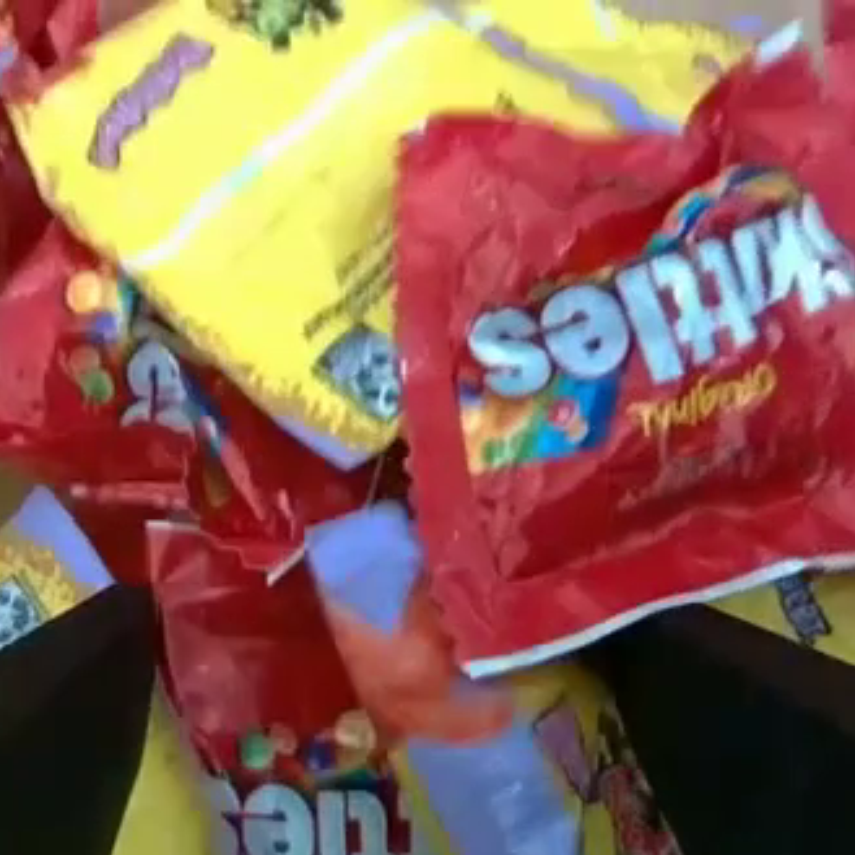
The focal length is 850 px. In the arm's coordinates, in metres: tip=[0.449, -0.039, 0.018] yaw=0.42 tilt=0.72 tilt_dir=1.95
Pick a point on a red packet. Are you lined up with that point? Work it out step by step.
Red packet: pixel (263, 778)
Spot straight below the gripper: (389, 623)
Error right in the image ~ -0.015 m
Error up in the image ~ -0.019 m
Image right, in the arm's axes = (cos(yaw), sin(yaw)) = (cos(0.42), sin(0.42)) = (0.913, 0.408)
Image up, in the arm's axes = (-sin(yaw), cos(yaw)) = (-0.408, 0.913)
Move = error right * image right + error up * image up = -0.015 * (0.913, 0.408) + (-0.019) * (-0.408, 0.913) = (-0.006, -0.023) m
Target = tip + move = (0.449, -0.039) + (-0.006, -0.023) = (0.443, -0.062) m
Length of the move = sqrt((-0.006)**2 + (-0.023)**2) = 0.024 m
Lined up (within 0.02 m)? 0.024 >= 0.02, so no
